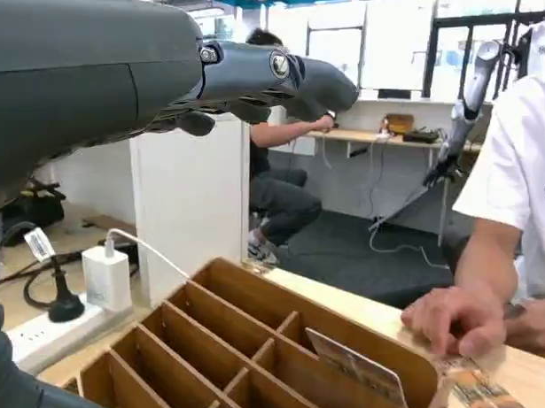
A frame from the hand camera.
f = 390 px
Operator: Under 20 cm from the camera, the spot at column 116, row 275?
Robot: nope
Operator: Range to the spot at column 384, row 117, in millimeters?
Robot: Roughly 2710 mm.
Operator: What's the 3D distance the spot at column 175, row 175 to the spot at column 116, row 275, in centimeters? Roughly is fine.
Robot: roughly 14 cm
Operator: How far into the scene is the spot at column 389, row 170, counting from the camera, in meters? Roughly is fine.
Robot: Looks like 2.64 m.
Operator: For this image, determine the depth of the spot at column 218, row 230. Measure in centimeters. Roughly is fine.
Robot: I'd estimate 56 cm.
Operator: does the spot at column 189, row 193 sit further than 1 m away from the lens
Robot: nope
